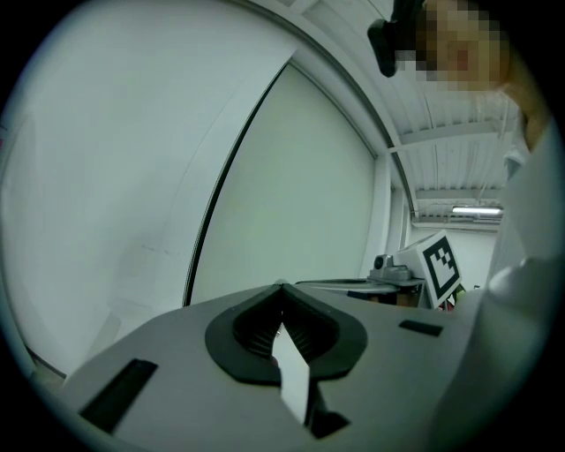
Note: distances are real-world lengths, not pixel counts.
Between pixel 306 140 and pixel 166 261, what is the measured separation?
94.5 centimetres

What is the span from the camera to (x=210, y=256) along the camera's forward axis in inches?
19.46

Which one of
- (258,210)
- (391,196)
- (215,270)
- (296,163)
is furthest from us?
(391,196)

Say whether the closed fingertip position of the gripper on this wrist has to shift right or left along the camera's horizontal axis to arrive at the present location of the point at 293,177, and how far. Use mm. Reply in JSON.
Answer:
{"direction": "right", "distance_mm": 61}

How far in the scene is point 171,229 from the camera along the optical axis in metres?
0.308

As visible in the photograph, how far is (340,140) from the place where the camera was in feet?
3.329

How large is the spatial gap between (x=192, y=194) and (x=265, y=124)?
55.2cm

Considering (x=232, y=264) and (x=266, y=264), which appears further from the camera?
(x=266, y=264)

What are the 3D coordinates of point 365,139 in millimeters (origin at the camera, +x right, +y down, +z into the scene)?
(1033, -1030, 1308)

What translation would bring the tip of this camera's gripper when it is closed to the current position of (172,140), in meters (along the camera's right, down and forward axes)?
(-0.328, -0.300, 0.180)

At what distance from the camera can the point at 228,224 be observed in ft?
1.750

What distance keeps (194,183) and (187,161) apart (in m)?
0.071

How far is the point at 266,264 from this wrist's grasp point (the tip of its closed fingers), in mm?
548

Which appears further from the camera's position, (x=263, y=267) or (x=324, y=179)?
(x=324, y=179)

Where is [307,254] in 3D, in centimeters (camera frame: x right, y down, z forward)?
(16.0, 18.6, 78.7)

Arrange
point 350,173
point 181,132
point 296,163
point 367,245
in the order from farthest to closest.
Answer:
1. point 367,245
2. point 350,173
3. point 296,163
4. point 181,132

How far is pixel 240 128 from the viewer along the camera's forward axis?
1.310 ft

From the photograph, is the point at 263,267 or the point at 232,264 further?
the point at 263,267

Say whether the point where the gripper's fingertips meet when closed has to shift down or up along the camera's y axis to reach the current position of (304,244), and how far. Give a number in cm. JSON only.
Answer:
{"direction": "down", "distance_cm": 7.0}

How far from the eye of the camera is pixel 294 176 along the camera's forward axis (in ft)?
2.376

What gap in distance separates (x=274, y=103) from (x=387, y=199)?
1.550 meters

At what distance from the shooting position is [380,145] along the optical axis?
4.355ft

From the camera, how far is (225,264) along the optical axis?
0.527 m

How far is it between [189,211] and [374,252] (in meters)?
1.636

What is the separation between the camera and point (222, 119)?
0.365m

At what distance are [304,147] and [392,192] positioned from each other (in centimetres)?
239.0

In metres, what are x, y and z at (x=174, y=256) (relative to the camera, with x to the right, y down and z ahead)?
(-0.300, 0.091, 0.311)
